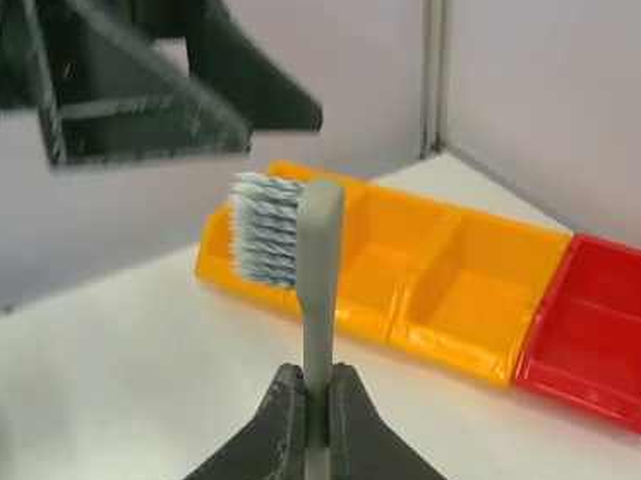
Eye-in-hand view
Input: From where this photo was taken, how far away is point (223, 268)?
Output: Its depth is about 715 mm.
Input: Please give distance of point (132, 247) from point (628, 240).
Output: Approximately 617 mm.
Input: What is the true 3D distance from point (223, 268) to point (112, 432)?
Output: Roughly 206 mm in a straight line.
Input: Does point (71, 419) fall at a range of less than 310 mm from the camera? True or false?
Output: false
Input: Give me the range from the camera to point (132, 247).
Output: 885 mm or so.
